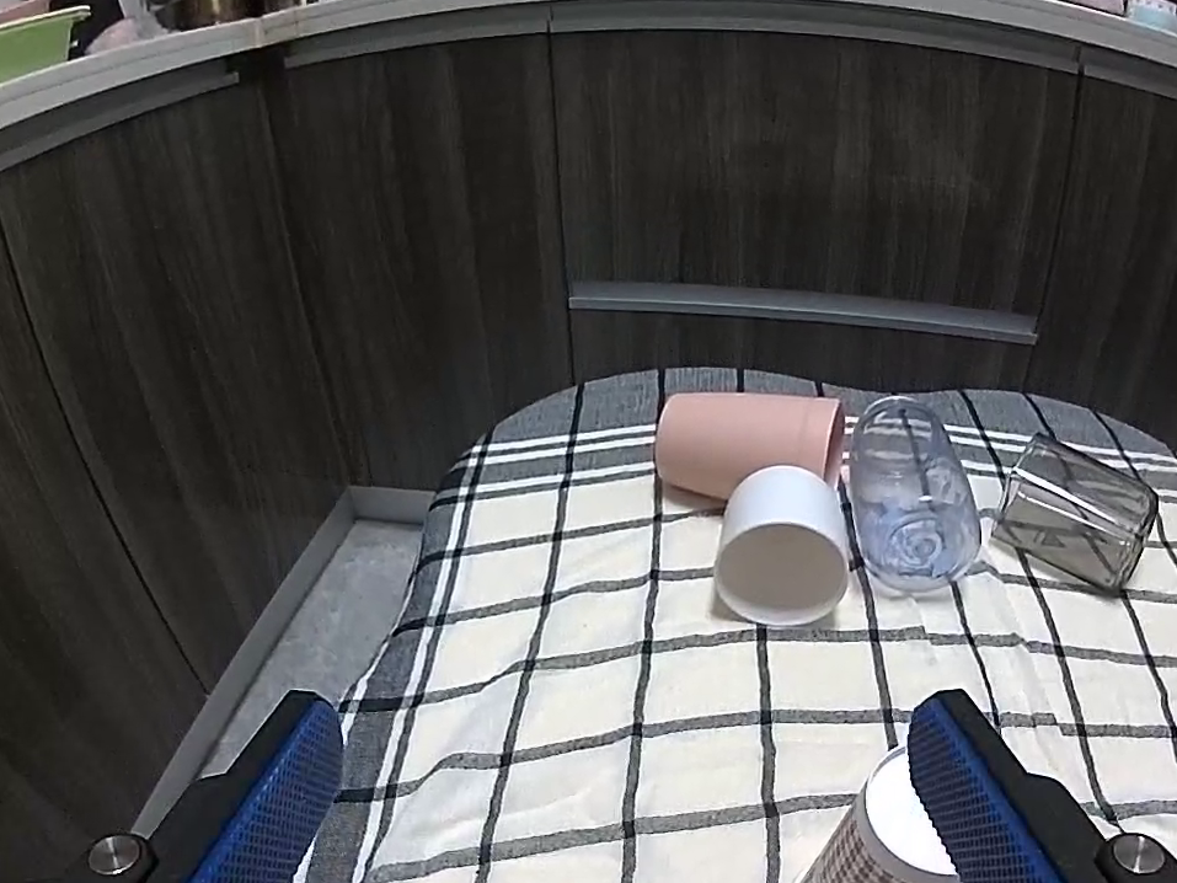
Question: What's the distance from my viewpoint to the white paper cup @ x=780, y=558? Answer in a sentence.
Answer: From the viewpoint of this photo, the white paper cup @ x=780, y=558 is 37.2 cm away.

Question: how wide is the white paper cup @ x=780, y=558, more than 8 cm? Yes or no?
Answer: No.

